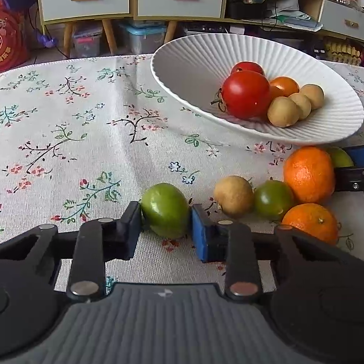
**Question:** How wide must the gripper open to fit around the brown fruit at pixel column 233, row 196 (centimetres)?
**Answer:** I'd estimate 2.3 cm.

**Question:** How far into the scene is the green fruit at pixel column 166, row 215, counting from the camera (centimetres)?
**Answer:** Its depth is about 13.8 cm.

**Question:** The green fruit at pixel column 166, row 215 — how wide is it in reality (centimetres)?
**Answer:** 2.5 cm, roughly.

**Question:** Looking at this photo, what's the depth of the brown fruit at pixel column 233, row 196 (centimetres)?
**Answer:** Estimated at 15.5 cm.

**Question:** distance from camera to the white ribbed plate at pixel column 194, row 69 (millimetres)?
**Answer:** Depth: 267 mm.

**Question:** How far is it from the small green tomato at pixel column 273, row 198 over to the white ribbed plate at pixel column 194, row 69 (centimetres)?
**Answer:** 16.2 cm

